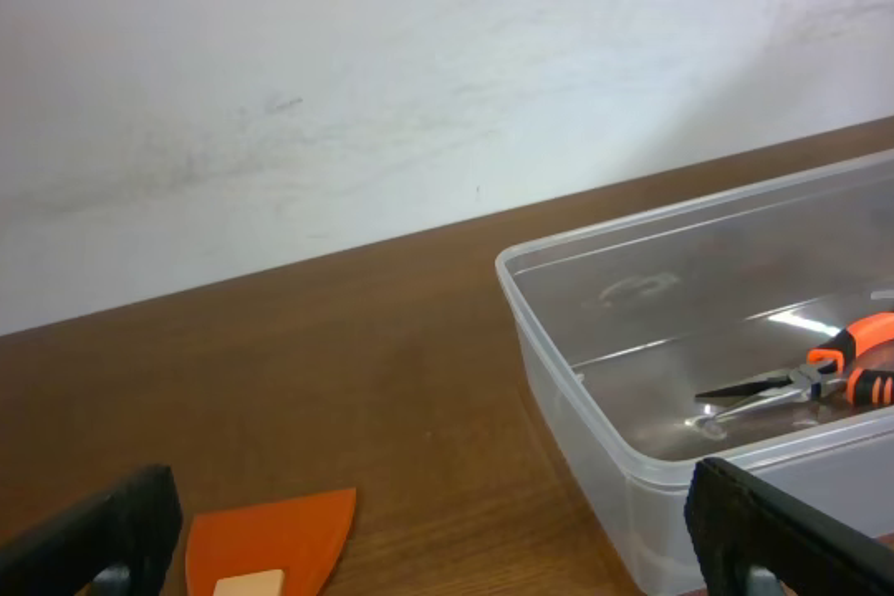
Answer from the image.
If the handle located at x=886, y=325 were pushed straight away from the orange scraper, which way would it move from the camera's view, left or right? Right.
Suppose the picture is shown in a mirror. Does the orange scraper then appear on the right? Yes.
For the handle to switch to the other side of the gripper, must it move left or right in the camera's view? Left.
